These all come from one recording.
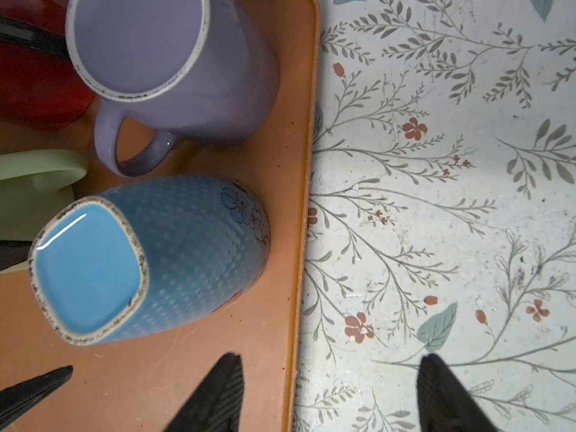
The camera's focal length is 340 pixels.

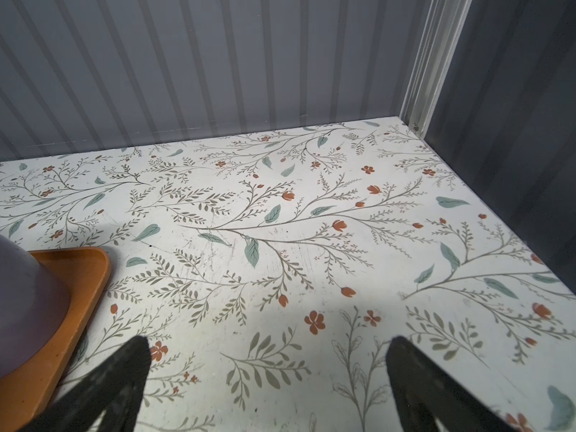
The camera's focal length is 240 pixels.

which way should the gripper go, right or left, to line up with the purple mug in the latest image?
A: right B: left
B
